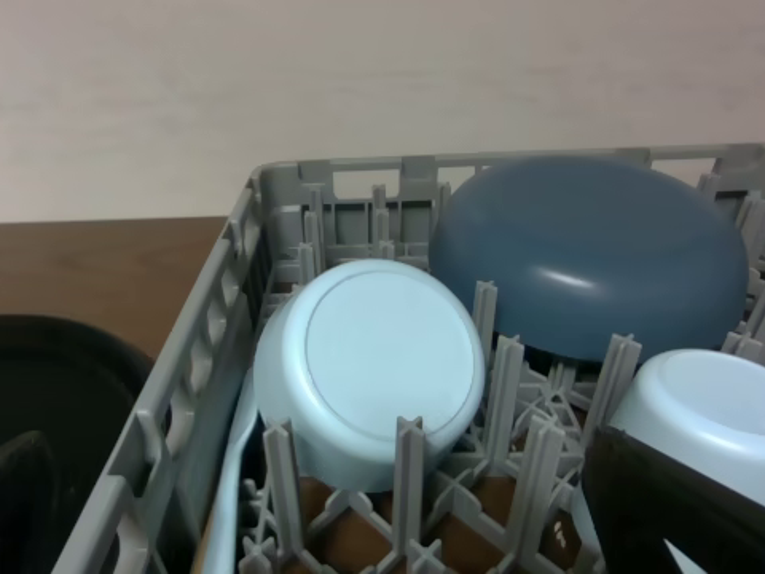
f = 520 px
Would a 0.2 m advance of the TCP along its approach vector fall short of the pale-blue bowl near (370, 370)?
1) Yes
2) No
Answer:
2
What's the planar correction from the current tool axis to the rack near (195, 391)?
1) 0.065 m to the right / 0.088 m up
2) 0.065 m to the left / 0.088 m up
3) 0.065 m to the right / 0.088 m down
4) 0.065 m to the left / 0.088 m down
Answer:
4
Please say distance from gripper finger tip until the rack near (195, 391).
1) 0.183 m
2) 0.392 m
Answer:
1
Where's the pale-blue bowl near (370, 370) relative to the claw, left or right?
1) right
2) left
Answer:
1
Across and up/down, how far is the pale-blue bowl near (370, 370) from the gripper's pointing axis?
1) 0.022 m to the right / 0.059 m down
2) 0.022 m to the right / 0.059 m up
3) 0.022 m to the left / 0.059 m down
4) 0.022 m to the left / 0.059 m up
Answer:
1
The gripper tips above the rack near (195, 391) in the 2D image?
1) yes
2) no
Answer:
2
